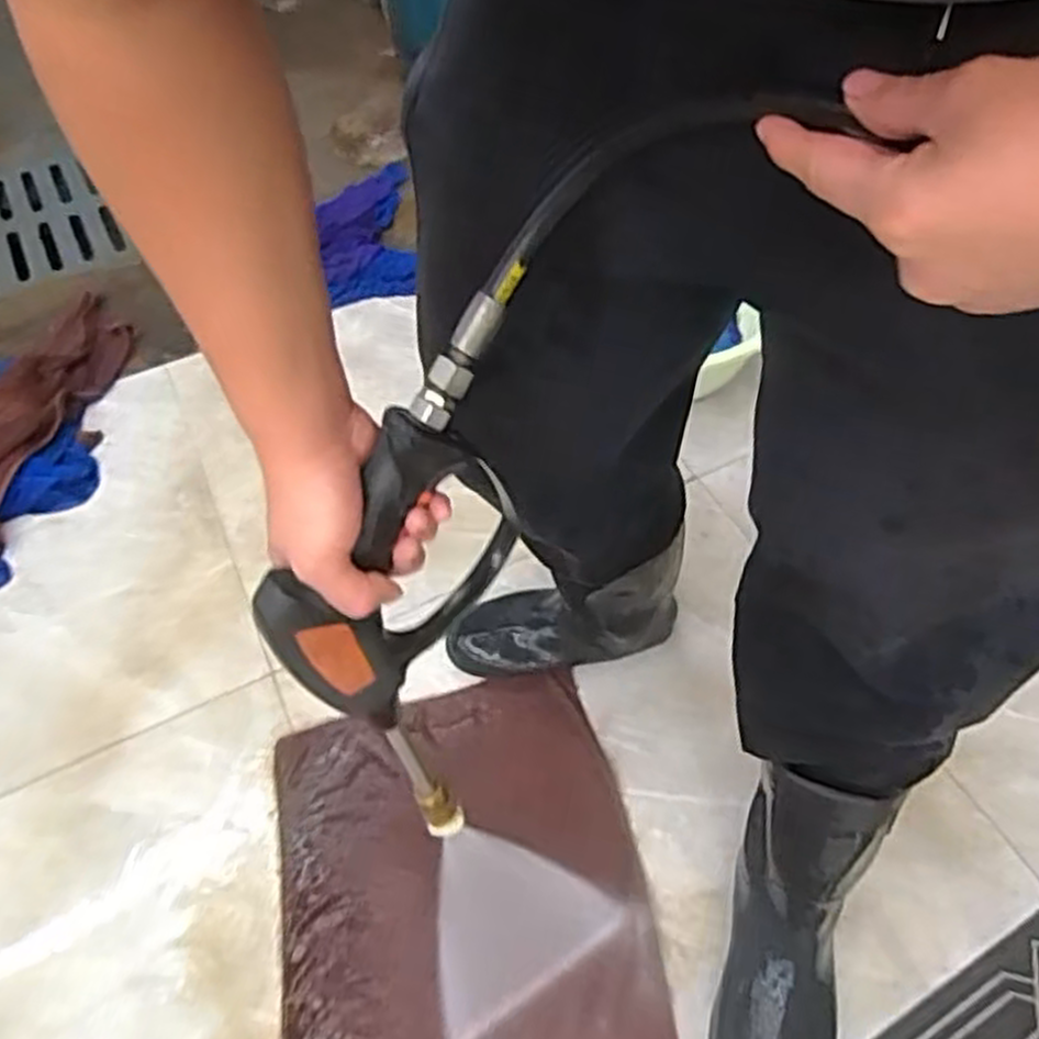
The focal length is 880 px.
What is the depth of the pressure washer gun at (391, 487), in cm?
52.6
